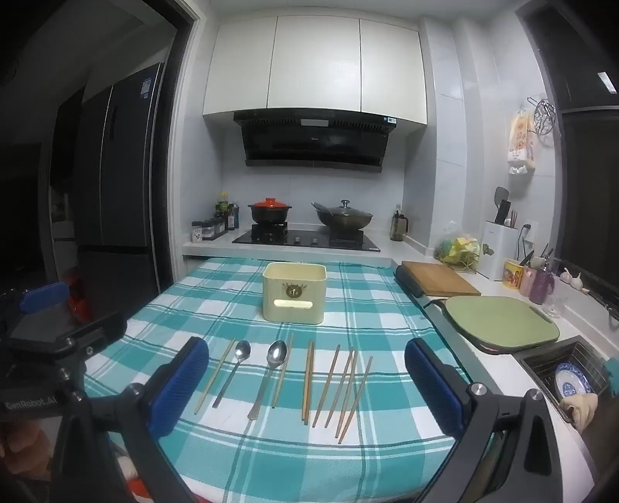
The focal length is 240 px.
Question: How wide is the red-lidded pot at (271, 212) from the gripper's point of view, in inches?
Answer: ~8.0 inches.

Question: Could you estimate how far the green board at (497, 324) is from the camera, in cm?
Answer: ~44.8 centimeters.

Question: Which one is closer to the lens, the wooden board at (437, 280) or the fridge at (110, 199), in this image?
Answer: The wooden board.

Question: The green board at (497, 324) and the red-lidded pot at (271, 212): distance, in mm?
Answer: ~1142 millimeters.

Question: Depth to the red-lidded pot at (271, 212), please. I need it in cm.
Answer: ~125.6 centimeters.

